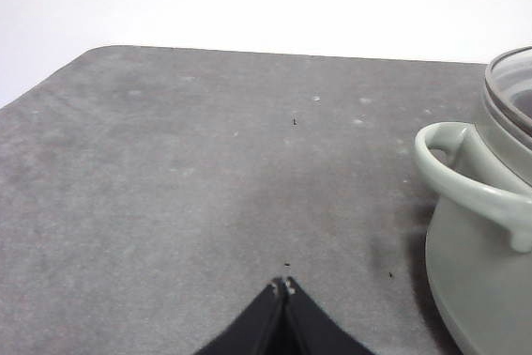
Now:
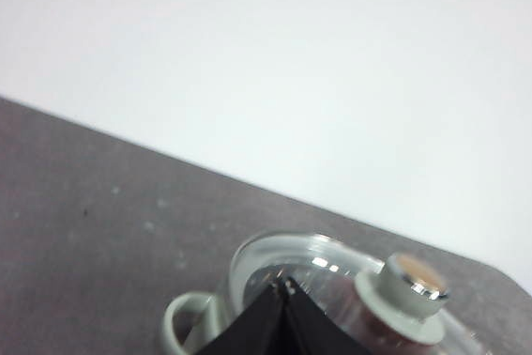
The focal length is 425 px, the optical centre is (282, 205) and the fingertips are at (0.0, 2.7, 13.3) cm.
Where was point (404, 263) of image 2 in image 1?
out of view
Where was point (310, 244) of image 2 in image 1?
out of view
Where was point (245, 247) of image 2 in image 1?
[496, 66]
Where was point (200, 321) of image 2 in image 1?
[459, 158]
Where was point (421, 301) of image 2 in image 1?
out of view
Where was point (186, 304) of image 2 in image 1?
[436, 136]
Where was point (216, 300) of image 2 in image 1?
[475, 128]
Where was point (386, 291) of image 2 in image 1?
out of view
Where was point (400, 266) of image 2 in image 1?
out of view
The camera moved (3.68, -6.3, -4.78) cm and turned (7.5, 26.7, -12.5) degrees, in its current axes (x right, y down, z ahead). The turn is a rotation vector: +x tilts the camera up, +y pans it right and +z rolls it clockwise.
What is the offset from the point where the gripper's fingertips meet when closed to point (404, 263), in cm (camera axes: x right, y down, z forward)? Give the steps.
Match in image 1: out of view, so can't triangulate
Estimated depth ≈ 29.2 cm
Right of the camera = (x - centre x) * depth / focal length = (404 - 282) * 29.2 / 425 = 8.4 cm
Down from the camera = (y - centre y) * depth / focal length = (263 - 205) * 29.2 / 425 = 4.0 cm
From the fingertips = (right, down, depth) - fingertips = (8.4, 4.0, 29.2) - (0.0, 2.7, 13.3) = (8.4, 1.3, 15.9) cm
Would the fingertips close on that exact spot? no
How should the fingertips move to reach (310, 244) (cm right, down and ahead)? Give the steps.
Match in image 1: out of view, so can't triangulate
Estimated depth ≈ 38.7 cm
Right of the camera = (x - centre x) * depth / focal length = (310 - 282) * 38.7 / 425 = 2.5 cm
Down from the camera = (y - centre y) * depth / focal length = (244 - 205) * 38.7 / 425 = 3.6 cm
From the fingertips = (right, down, depth) - fingertips = (2.5, 3.6, 38.7) - (0.0, 2.7, 13.3) = (2.5, 0.9, 25.4) cm
Would the fingertips close on that exact spot? no
